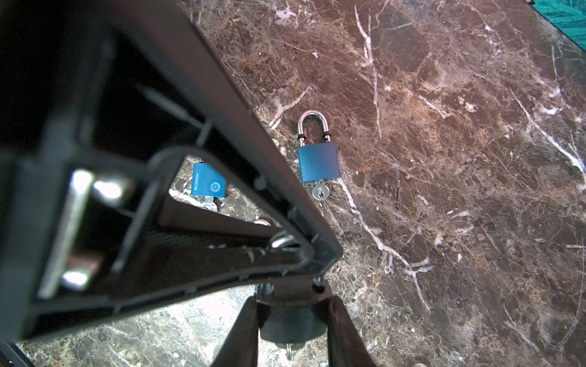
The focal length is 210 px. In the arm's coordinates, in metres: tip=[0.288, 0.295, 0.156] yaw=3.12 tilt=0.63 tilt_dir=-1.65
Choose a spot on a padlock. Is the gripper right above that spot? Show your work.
Padlock: pixel (318, 156)
Going straight down, the gripper lands at: (288, 307)
Offset right in the image ≈ 0.039 m
Offset up in the image ≈ 0.107 m
Image right, in the arm's axes = (cos(yaw), sin(yaw)) = (cos(3.12), sin(3.12)) = (-1.000, 0.022)
Image up, in the arm's axes = (-sin(yaw), cos(yaw)) = (-0.022, -1.000)
Move = offset right · image right + offset up · image up = 0.039 · (-1.000, 0.022) + 0.107 · (-0.022, -1.000) = (-0.041, -0.106) m
Target = tip + move = (0.288, 0.295) + (-0.041, -0.106) = (0.247, 0.189) m
Distance to move = √((-0.041)² + (-0.106)²) = 0.114 m
Lined up (within 0.02 m)? 0.114 ≥ 0.02, so no
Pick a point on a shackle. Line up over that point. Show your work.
Shackle: pixel (316, 113)
Going straight down, the gripper lands at: (288, 307)
Offset right in the image ≈ 0.040 m
Offset up in the image ≈ 0.158 m
Image right, in the arm's axes = (cos(yaw), sin(yaw)) = (cos(3.12), sin(3.12)) = (-1.000, 0.022)
Image up, in the arm's axes = (-sin(yaw), cos(yaw)) = (-0.022, -1.000)
Move = offset right · image right + offset up · image up = 0.040 · (-1.000, 0.022) + 0.158 · (-0.022, -1.000) = (-0.043, -0.157) m
Target = tip + move = (0.288, 0.295) + (-0.043, -0.157) = (0.245, 0.138) m
Distance to move = √((-0.043)² + (-0.157)²) = 0.163 m
Lined up before moving (within 0.02 m)? 0.163 ≥ 0.02, so no
